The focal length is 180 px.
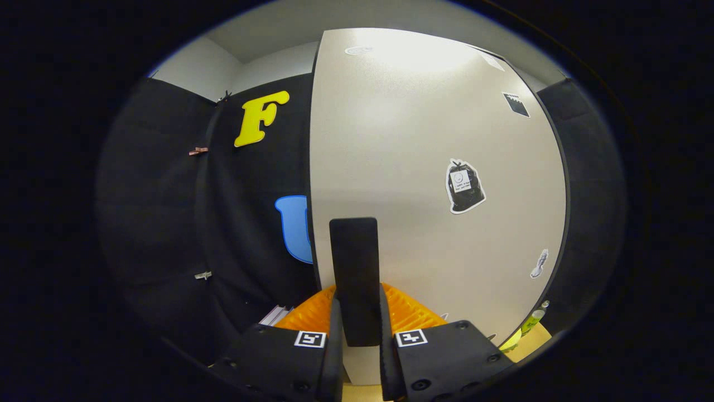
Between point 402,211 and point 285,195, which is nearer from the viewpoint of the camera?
point 402,211

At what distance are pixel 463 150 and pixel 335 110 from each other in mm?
130

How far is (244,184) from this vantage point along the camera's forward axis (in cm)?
65.6

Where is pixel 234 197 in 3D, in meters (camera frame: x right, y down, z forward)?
(-0.544, -0.051, 0.638)

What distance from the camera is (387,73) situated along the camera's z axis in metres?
0.144

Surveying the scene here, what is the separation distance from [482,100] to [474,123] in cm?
4.8

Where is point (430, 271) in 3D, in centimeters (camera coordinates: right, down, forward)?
(6.6, 6.9, 15.7)

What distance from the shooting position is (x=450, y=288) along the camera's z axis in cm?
15.8

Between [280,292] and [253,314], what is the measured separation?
236 mm

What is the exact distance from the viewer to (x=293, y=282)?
0.619m

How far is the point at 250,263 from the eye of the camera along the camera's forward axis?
605 mm

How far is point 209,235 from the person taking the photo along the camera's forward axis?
60.0cm

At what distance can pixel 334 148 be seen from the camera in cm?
15.0

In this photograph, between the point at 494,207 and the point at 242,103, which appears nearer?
the point at 494,207

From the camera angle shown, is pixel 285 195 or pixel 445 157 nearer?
pixel 445 157

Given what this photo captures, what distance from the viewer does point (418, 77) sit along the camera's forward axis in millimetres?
144

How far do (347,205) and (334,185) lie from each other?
0.071 ft
